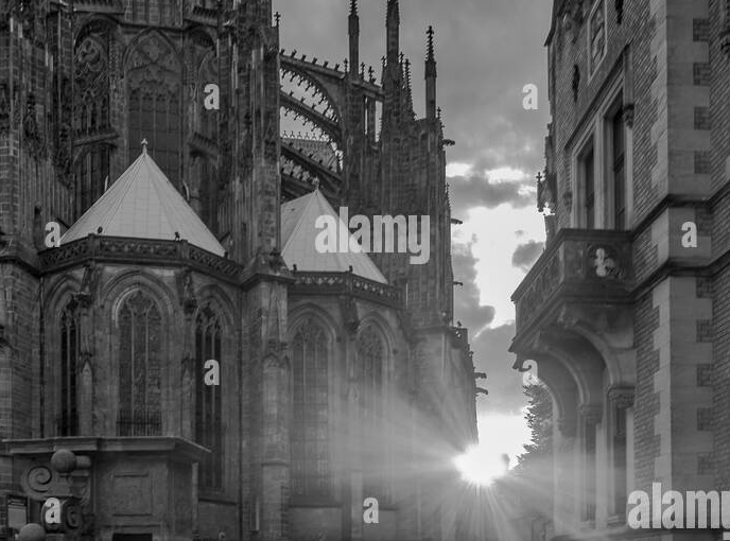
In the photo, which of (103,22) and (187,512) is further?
(103,22)

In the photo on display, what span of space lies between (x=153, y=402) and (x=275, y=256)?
22.0ft

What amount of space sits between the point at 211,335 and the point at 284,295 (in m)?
2.89

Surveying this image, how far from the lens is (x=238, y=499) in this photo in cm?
4416

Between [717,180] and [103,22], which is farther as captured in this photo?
[103,22]

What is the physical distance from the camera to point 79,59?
51.8 metres

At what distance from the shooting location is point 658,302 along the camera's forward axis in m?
16.3

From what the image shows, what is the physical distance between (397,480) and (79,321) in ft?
43.3

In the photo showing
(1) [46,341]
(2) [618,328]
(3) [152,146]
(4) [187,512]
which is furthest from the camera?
(3) [152,146]

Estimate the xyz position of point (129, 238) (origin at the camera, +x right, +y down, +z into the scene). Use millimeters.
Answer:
(-7769, -1067, 43309)

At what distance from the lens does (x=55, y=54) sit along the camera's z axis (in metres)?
48.7

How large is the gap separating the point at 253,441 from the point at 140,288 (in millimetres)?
6481

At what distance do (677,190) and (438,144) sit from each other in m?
41.0

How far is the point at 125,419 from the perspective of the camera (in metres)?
42.7

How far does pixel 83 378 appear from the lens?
42142mm

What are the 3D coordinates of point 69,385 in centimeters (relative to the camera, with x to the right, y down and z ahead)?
(-975, 380, 4320)

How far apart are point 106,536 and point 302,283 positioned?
33932 mm

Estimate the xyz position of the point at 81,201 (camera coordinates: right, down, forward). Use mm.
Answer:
(-11165, -2731, 51566)

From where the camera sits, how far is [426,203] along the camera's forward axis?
2192 inches

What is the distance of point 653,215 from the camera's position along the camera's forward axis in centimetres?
1646

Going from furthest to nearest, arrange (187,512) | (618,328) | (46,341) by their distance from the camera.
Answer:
(46,341), (618,328), (187,512)

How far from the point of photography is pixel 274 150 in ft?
153
